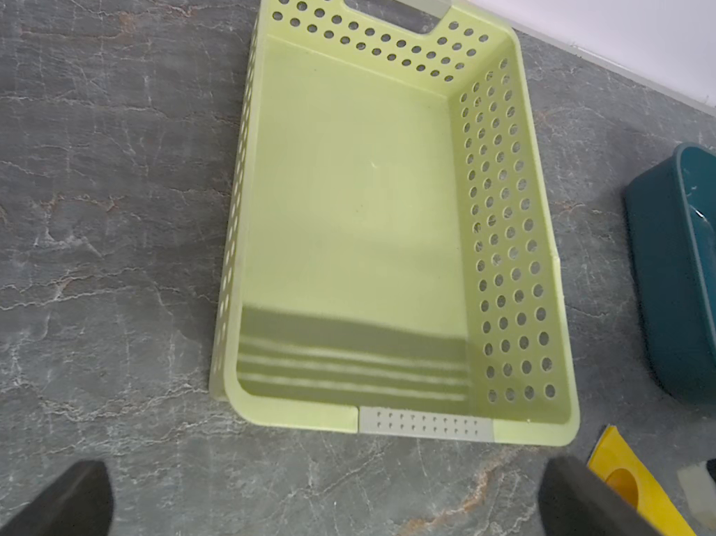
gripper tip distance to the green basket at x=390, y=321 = 9.9 inches
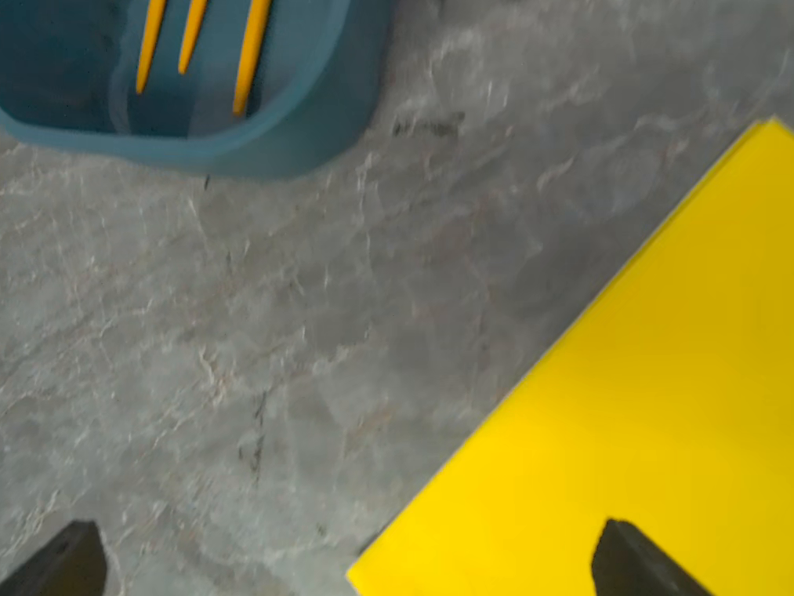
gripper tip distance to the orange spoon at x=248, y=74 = 7.6 inches
